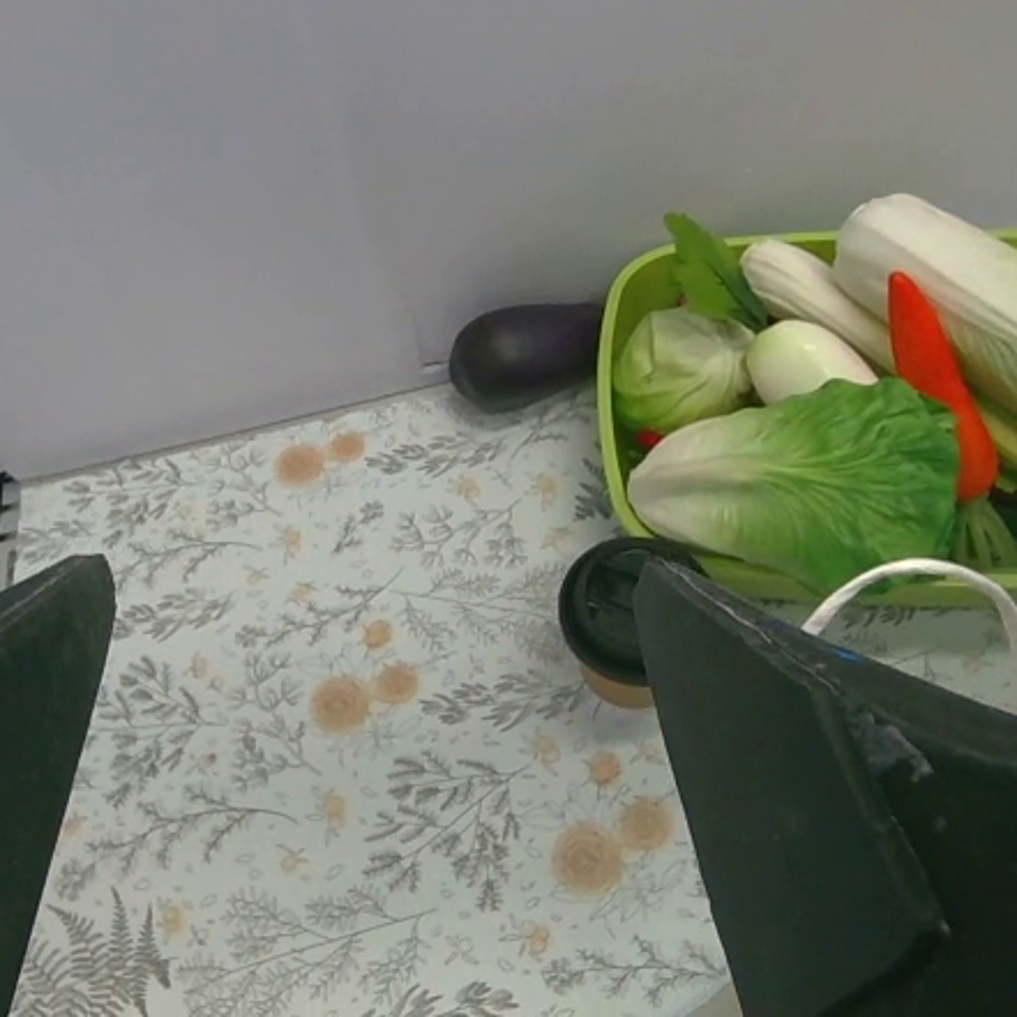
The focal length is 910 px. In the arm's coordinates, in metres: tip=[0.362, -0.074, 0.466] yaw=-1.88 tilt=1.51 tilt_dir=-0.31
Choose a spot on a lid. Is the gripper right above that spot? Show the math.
Lid: pixel (598, 623)
Where the gripper would land: (493, 968)
Offset right in the image: about 0.073 m
Offset up in the image: about 0.155 m
Image right, in the arm's axes = (cos(yaw), sin(yaw)) = (cos(-1.88), sin(-1.88)) = (-0.304, -0.953)
Image up, in the arm's axes = (-sin(yaw), cos(yaw)) = (0.953, -0.304)
Move = offset right * image right + offset up * image up = 0.073 * (-0.304, -0.953) + 0.155 * (0.953, -0.304) = (0.126, -0.117) m
Target = tip + move = (0.362, -0.074) + (0.126, -0.117) = (0.488, -0.191) m
Distance to move = sqrt(0.126^2 + (-0.117)^2) = 0.172 m
Lined up (within 0.02 m)? 0.172 >= 0.02, so no
